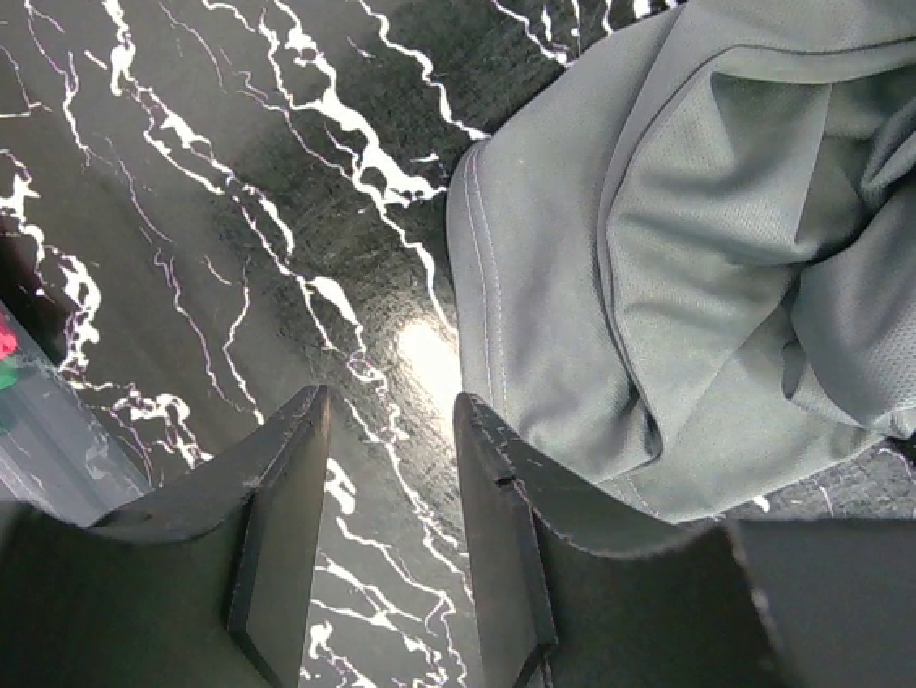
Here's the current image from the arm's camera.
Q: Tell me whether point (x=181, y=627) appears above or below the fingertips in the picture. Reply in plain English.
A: In the picture, point (x=181, y=627) is below the fingertips.
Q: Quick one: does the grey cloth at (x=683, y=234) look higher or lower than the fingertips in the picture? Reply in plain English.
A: In the picture, the grey cloth at (x=683, y=234) appears higher than the fingertips.
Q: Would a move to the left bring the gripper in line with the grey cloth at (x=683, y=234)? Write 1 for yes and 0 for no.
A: 0
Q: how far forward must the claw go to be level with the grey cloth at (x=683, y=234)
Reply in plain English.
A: Measured along the approach axis, the fingertips are short of the grey cloth at (x=683, y=234) by 3.4 inches.
